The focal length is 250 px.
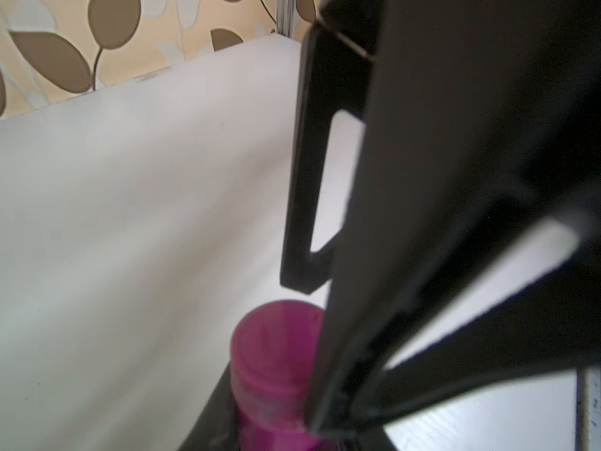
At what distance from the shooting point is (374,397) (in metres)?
0.069

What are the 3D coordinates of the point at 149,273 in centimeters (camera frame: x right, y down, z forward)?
(-14.4, 4.3, 23.3)

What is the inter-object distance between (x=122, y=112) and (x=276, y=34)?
466 mm

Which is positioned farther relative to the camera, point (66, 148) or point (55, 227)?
point (66, 148)

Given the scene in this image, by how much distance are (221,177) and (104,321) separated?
0.189 m

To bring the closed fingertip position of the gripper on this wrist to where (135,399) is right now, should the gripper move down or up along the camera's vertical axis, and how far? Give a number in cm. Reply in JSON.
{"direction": "down", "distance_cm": 6.9}

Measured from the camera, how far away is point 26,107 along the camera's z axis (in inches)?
14.33

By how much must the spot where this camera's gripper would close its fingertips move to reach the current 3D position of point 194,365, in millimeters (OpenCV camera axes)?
(-80, 53, 99)

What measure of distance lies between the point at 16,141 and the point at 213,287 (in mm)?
350

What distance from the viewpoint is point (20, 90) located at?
35.3cm

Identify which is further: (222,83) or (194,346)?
(222,83)

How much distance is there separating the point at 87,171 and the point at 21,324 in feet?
0.585

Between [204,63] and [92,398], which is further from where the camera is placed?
[204,63]

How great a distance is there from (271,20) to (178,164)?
0.561 metres

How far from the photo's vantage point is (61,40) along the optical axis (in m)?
0.363

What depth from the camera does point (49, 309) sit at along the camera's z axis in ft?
0.666

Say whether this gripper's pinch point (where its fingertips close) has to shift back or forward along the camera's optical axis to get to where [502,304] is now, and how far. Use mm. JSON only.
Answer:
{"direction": "back", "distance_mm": 38}

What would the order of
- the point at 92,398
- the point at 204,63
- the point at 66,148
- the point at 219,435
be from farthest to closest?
1. the point at 204,63
2. the point at 66,148
3. the point at 92,398
4. the point at 219,435

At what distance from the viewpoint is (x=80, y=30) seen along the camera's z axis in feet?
1.230

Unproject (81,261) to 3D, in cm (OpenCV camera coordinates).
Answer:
(-21.1, 3.2, 23.1)

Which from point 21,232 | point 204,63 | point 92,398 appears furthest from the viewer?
point 204,63

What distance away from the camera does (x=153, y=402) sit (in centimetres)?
17.7

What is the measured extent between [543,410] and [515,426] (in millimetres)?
31

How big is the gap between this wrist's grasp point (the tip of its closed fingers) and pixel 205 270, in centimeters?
17.2

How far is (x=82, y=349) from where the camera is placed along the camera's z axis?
0.190 m

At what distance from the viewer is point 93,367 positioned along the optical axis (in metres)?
0.184

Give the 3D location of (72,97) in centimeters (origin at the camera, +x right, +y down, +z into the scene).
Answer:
(-38.5, -20.2, 40.4)
